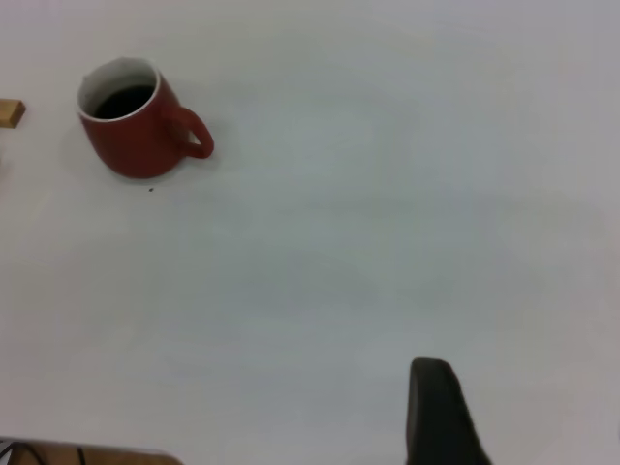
Which direction, left or right, would a camera pan that heads away from the cup?
right
Would a gripper nudging the cup straight to the image's vertical midline push it left or right?
right
